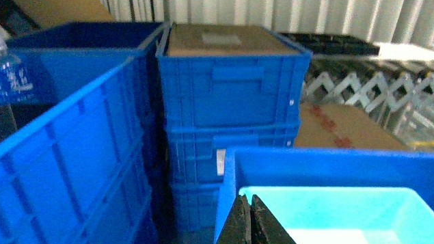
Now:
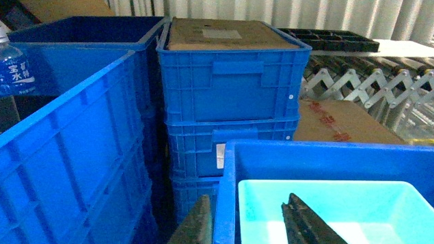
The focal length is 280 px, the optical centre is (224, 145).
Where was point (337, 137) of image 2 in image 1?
[338, 142]
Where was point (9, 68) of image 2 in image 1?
[7, 75]
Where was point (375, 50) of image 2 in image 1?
[376, 53]
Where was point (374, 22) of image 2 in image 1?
[374, 26]
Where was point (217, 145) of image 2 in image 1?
[218, 151]
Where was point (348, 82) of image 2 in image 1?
[349, 86]
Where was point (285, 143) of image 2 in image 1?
[285, 149]
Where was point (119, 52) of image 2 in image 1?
[118, 59]
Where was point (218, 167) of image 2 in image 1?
[218, 173]
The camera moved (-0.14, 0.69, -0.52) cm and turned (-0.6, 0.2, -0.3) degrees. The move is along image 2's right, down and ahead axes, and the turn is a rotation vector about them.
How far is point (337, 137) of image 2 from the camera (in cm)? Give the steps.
Same point in image 1: (338, 142)
Lens distortion: small
Without the rotation = (338, 142) rotated by (0.6, -0.2, 0.3) degrees = (337, 140)
Parallax in y = 140 - 137 = 3 px, too small to triangulate
Depth: about 85.2 cm
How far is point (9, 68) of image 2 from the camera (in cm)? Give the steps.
Same point in image 1: (7, 75)
Lens distortion: small
Without the rotation = (7, 75) rotated by (0.6, -0.2, 0.3) degrees = (5, 71)
Parallax in x = 5 - 9 = -4 px, too small to triangulate
Depth: about 46.2 cm
